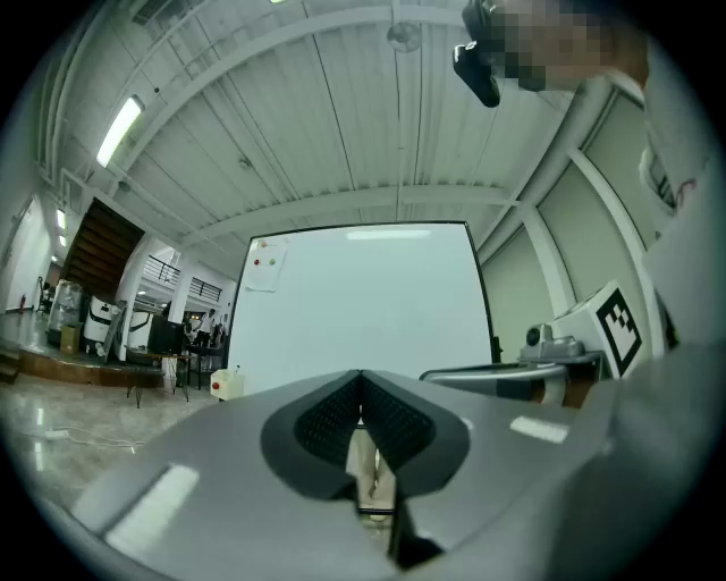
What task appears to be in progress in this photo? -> The task is not clear, as the gripper is facing a mostly blank board and is not evidently handling anything.
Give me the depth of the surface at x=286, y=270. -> 669mm
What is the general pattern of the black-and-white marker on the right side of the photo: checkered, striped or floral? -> Checkered
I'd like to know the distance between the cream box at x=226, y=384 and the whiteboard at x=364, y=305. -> 581mm
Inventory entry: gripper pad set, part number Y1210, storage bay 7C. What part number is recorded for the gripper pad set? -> Part number Y1210
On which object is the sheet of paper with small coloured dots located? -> On the whiteboard
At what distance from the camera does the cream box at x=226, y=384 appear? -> 470mm
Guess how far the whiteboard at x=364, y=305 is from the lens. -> 578mm
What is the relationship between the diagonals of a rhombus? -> The diagonals of a rhombus bisect each other at right angles.
